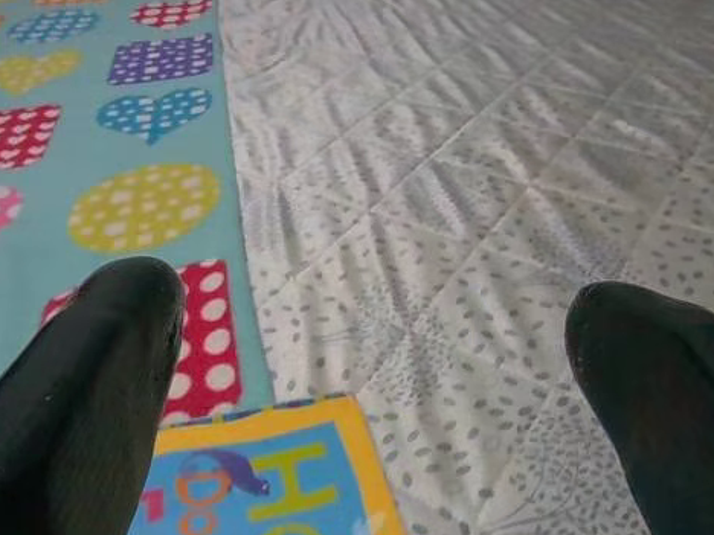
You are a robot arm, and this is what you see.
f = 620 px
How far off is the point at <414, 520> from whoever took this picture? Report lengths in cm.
31.7 centimeters

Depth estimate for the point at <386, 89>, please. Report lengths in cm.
69.8 centimeters

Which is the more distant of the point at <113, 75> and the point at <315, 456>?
the point at <113, 75>

